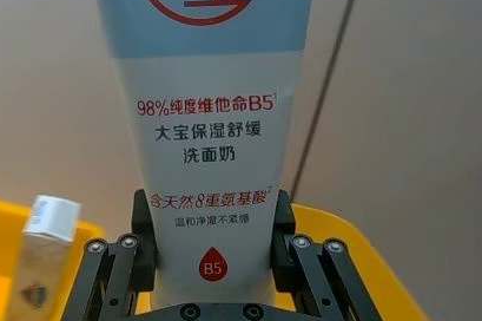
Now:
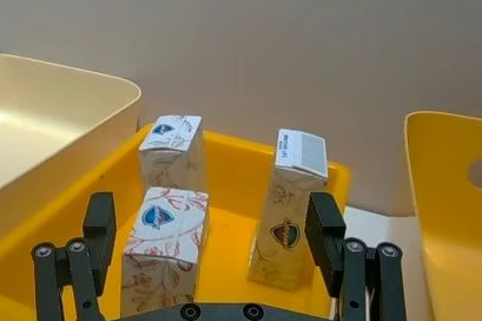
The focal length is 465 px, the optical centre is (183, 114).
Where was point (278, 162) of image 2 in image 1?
[30, 228]
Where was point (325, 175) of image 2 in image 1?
[71, 239]
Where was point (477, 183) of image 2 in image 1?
hidden
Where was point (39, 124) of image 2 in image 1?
out of view
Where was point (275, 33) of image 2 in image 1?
[48, 103]
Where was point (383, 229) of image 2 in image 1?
hidden
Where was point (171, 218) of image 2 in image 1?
out of view
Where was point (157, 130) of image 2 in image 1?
out of view
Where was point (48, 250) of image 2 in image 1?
on the gripper
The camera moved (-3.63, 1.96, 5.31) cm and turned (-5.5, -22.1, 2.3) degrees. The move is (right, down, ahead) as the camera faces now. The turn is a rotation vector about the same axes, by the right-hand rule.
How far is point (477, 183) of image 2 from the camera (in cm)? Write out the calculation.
Same point in image 1: hidden, so can't triangulate
Depth by eye ≈ 39.6 cm
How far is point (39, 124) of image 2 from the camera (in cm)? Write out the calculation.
Same point in image 1: out of view, so can't triangulate
Depth by eye ≈ 55.7 cm
